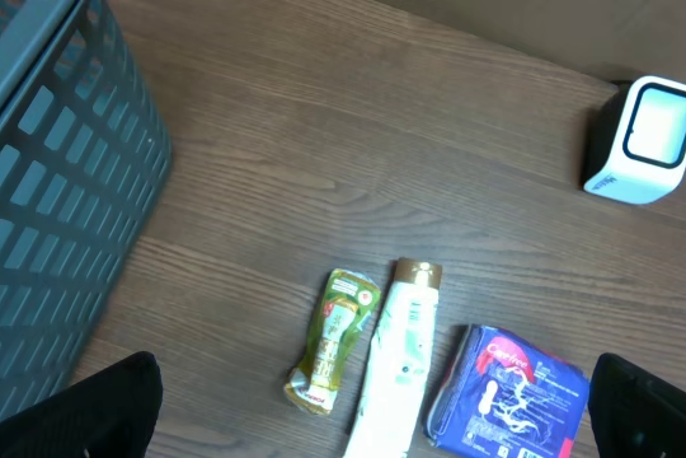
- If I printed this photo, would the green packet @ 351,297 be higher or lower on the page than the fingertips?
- higher
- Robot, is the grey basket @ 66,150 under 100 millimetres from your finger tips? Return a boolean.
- false
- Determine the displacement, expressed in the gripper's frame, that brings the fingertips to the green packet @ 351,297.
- 17 millimetres left, then 161 millimetres down, then 259 millimetres forward
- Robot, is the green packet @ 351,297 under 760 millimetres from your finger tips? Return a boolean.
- true
